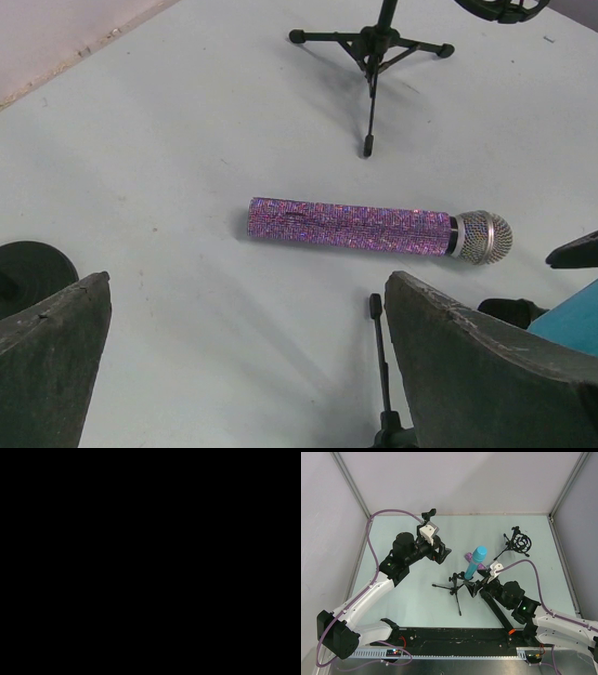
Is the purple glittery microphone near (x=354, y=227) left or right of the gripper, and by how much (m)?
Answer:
Looks like 0.094 m right.
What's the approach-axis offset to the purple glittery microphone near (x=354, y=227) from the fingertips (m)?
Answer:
0.188 m ahead.
